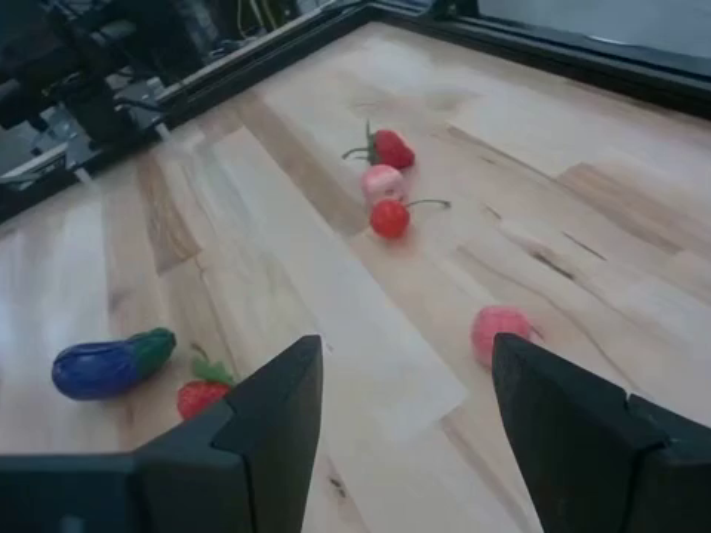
<question>For a vector drawn from the cherry @ (391, 219) to the purple eggplant @ (110, 367) in image coordinates, does its horizontal component point right or left?</question>
<answer>Left</answer>
<question>When passing the purple eggplant @ (110, 367) over to the cherry @ (391, 219), does the object travel leftward in the photo?</question>
<answer>No</answer>
